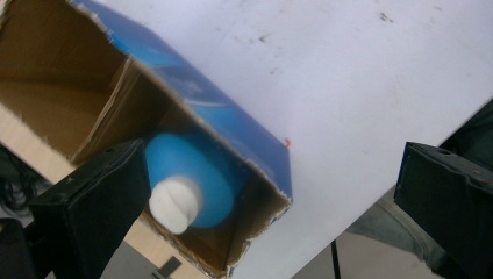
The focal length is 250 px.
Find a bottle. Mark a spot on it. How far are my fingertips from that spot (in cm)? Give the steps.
Where the fingertips would meet: at (268, 156), depth ≈ 11.4 cm
Bottle: at (199, 176), depth ≈ 17.6 cm
Forward = object depth - fingertip depth = 17.6 - 11.4 = 6.2 cm
Right of the fingertips ≈ -4.3 cm
Down from the fingertips ≈ 1.8 cm
Straight-line distance = sqrt(forward^2 + right^2 + down^2) = sqrt(6.2^2 + (-4.3)^2 + 1.8^2) = 7.8 cm
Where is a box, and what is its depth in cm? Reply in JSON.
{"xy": [100, 87], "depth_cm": 32.3}
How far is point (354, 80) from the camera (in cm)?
31.3
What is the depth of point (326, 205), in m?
0.35
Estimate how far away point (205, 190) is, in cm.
17.3
